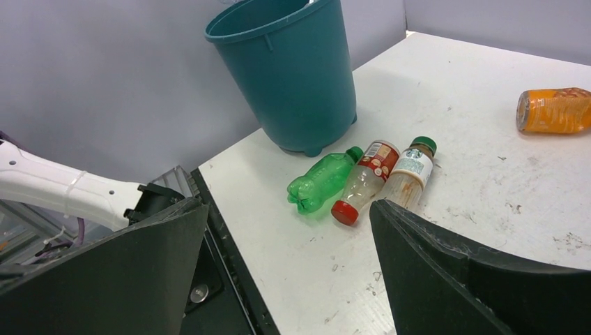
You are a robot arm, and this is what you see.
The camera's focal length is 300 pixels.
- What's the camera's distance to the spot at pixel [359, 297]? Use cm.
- The camera is 38.7 cm from the spot at pixel [359, 297].
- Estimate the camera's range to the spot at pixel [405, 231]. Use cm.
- Maybe 10.6 cm.
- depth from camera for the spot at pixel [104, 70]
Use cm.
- The depth is 57.6 cm.
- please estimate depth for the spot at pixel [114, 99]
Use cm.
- Its depth is about 60.9 cm.
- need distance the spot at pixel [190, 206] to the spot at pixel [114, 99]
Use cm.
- 59.6 cm or so.
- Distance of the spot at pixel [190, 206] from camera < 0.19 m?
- yes
